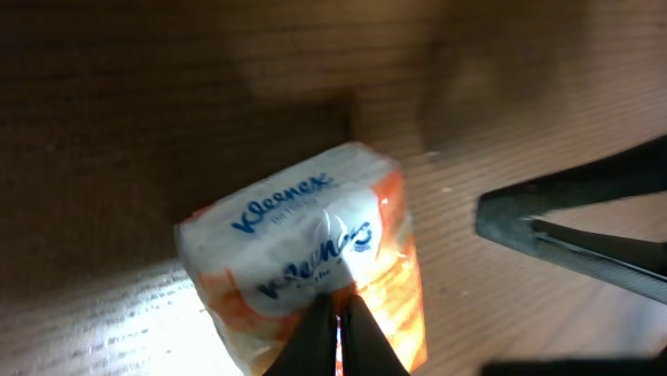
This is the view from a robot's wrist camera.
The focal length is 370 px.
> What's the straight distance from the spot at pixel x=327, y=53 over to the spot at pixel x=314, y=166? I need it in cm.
about 3.0 centimetres
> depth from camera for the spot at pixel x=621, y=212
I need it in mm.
about 243 millimetres
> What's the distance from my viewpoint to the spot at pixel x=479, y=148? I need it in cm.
about 14.3 centimetres
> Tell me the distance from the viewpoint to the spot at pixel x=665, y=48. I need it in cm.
about 20.1 centimetres
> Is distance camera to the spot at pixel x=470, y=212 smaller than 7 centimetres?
no
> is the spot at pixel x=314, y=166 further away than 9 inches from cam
no
